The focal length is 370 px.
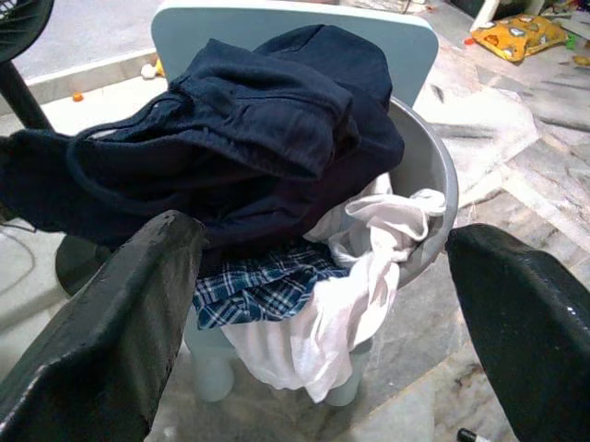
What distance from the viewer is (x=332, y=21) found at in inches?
18.47

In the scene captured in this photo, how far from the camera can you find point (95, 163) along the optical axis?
0.234 m

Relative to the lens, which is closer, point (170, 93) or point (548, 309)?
point (548, 309)

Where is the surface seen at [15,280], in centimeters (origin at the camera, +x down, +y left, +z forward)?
(14.7, 69.0, 90.4)

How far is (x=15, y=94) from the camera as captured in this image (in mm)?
578

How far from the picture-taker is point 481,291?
85 mm

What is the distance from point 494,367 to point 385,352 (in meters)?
0.832

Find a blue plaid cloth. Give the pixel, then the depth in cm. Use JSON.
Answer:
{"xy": [253, 286], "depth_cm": 28.2}

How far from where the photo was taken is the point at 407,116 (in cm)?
44.9

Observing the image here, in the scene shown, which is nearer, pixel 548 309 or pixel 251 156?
pixel 548 309

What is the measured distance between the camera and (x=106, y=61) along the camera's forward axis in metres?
1.269

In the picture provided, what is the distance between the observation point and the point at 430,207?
0.339 meters

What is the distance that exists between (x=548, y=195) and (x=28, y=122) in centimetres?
136.8

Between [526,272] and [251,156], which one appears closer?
[526,272]

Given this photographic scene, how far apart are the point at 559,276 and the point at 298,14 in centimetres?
48.1

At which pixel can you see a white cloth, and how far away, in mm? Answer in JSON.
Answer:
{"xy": [368, 239], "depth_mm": 320}

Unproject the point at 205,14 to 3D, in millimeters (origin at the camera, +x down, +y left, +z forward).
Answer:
(-259, 114, 460)

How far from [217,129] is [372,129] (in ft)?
0.491

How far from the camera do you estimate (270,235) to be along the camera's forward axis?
29.1 cm
